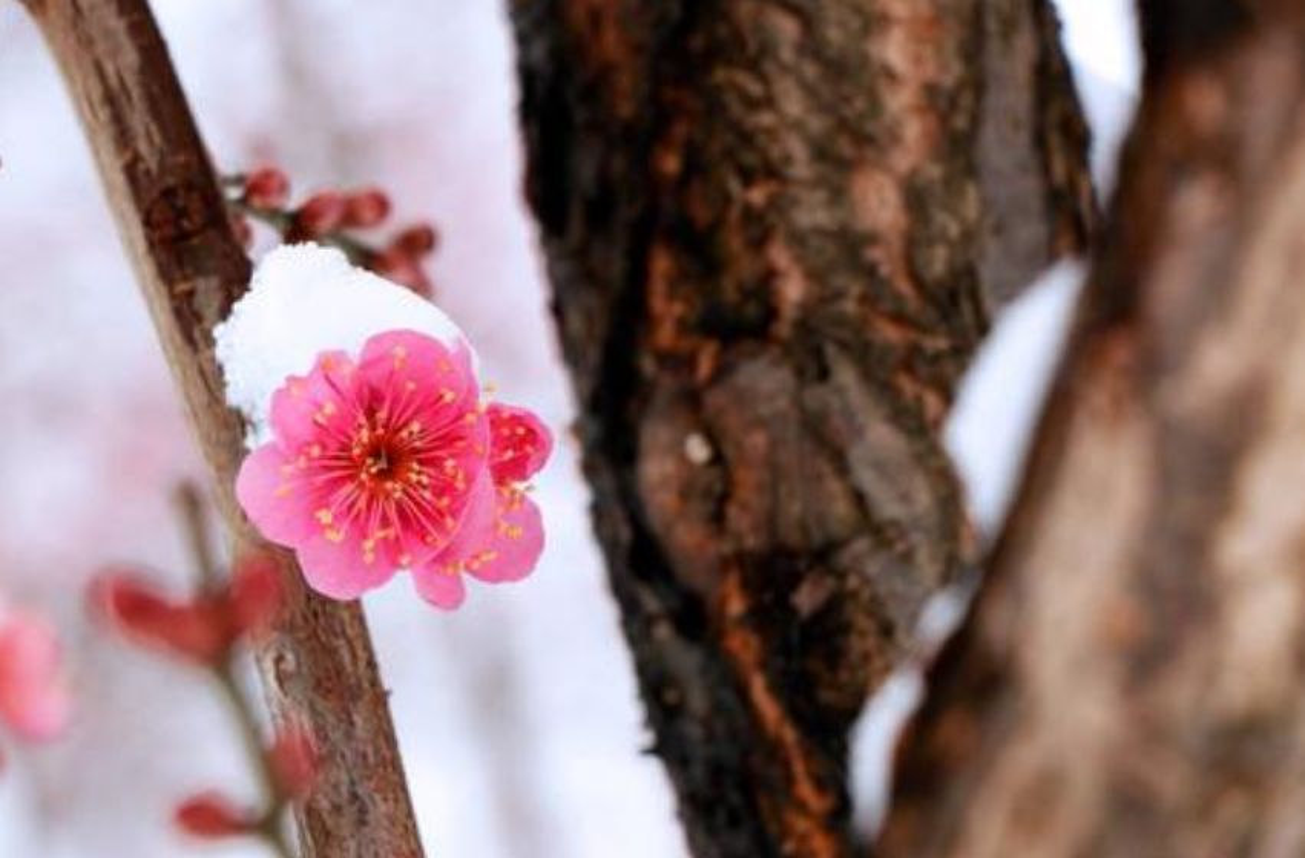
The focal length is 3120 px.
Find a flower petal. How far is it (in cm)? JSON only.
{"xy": [420, 368], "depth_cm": 30.6}
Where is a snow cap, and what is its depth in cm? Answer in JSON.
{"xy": [312, 324], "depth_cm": 30.5}
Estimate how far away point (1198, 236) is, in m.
0.22
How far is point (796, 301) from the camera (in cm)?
28.6
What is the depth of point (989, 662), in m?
0.23
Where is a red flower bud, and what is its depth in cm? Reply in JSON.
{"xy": [164, 619], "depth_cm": 22.9}
